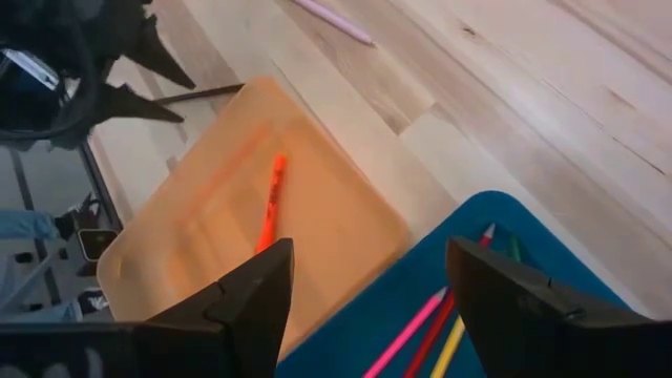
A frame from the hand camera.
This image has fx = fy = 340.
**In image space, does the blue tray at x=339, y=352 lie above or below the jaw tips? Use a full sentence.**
In the photo, the blue tray at x=339, y=352 is below the jaw tips.

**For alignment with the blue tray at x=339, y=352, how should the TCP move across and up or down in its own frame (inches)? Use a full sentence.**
Aligning the claw with the blue tray at x=339, y=352 in the gripper frame takes 0.3 inches left and 6.7 inches down.

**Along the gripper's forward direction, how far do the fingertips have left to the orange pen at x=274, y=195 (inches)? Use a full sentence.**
Along the gripper's pointing direction, the orange pen at x=274, y=195 lies ahead of the fingertips by 8.4 inches.

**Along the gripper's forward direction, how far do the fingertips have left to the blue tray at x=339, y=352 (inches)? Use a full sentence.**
Along the gripper's pointing direction, the blue tray at x=339, y=352 lies ahead of the fingertips by 4.8 inches.

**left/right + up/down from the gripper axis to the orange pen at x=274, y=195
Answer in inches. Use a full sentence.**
Aligning the claw with the orange pen at x=274, y=195 in the gripper frame takes 2.8 inches left and 2.6 inches down.

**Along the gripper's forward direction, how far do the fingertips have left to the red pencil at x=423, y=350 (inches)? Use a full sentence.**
Along the gripper's pointing direction, the red pencil at x=423, y=350 lies ahead of the fingertips by 4.0 inches.

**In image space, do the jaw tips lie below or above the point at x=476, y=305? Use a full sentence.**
In the photo, the jaw tips are above the point at x=476, y=305.

